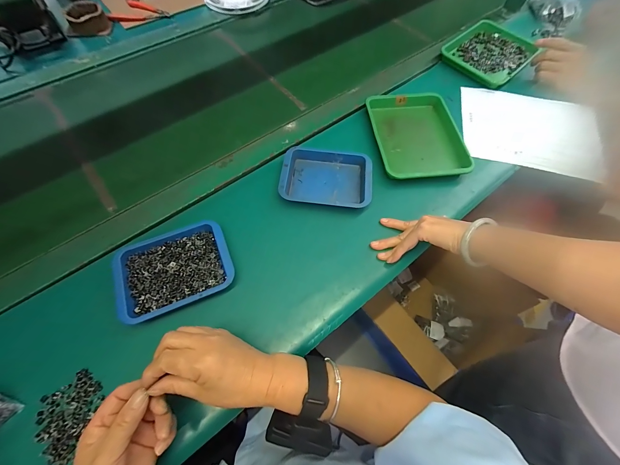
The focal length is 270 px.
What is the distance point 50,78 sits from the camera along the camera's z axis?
1.948 feet

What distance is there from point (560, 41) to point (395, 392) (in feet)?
2.565

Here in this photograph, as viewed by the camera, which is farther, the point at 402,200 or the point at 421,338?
the point at 421,338

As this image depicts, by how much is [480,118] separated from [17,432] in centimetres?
89.5

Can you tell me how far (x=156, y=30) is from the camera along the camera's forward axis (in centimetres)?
68.6

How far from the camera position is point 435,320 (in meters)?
1.095

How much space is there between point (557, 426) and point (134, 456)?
0.511 meters

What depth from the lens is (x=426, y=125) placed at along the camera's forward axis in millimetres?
548

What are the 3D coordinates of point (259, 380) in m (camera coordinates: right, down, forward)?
(-0.051, 0.150, 0.269)

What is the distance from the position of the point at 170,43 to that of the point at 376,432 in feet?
2.887

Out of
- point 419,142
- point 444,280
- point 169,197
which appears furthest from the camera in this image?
point 444,280

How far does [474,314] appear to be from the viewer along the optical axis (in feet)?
3.478

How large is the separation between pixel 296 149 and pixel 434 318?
957 millimetres

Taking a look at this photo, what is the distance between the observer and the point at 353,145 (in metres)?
0.521

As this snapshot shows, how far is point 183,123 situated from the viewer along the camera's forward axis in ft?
1.829

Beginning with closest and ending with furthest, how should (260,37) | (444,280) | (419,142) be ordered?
(419,142), (260,37), (444,280)

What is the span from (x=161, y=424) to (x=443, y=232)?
0.392 m

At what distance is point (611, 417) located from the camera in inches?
11.35

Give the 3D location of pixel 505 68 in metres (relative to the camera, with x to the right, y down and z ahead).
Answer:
(0.466, -0.391, 0.633)

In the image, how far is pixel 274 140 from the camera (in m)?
0.519

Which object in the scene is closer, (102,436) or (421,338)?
(102,436)

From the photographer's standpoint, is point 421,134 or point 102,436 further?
point 421,134

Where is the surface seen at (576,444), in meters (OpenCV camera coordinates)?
(0.336, 0.266, 0.334)
